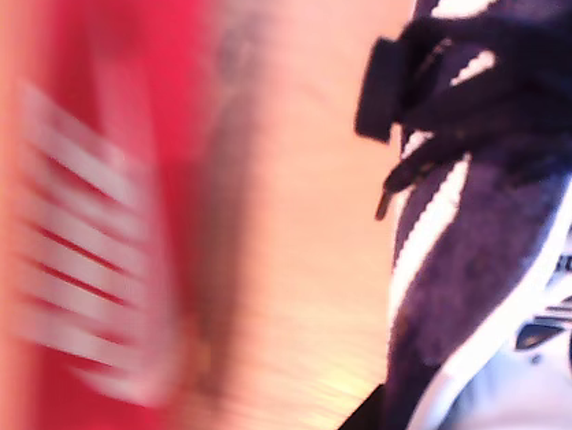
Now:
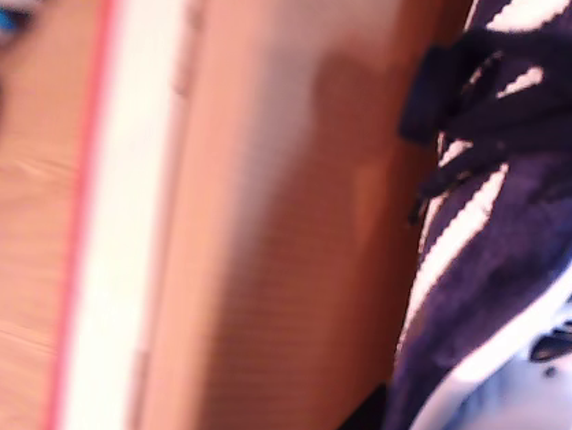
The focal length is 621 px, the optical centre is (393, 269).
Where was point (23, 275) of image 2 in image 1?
out of view
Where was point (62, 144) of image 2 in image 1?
out of view
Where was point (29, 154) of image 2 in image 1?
out of view
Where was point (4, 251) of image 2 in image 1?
out of view
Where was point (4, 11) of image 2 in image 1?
out of view
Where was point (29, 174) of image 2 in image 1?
out of view
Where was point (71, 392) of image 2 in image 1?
out of view
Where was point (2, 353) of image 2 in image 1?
out of view
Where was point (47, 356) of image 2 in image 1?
out of view
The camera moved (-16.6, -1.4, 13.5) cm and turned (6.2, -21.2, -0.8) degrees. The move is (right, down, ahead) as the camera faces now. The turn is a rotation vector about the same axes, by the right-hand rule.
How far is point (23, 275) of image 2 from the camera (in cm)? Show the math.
In image 1: out of view, so can't triangulate
Depth by eye ≈ 42.9 cm
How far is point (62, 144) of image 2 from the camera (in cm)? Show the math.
In image 1: out of view, so can't triangulate
Depth by eye ≈ 42.1 cm
